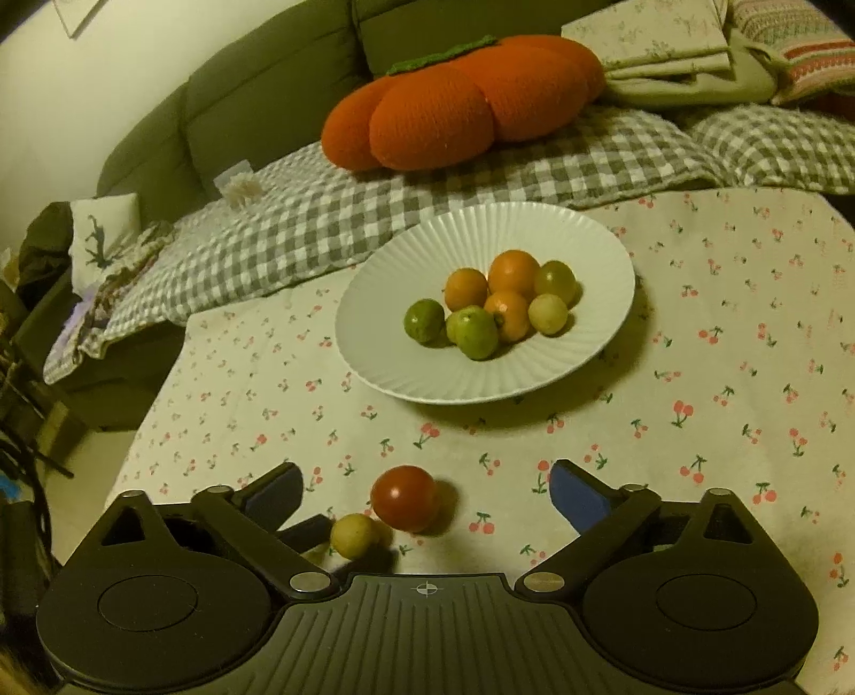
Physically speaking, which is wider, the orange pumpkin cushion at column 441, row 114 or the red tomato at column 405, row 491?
The orange pumpkin cushion
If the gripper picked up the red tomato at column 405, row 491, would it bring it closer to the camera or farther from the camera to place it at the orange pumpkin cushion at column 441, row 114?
Farther
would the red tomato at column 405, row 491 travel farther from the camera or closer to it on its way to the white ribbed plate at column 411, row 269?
Farther
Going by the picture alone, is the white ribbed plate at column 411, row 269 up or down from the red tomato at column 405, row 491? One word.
Up
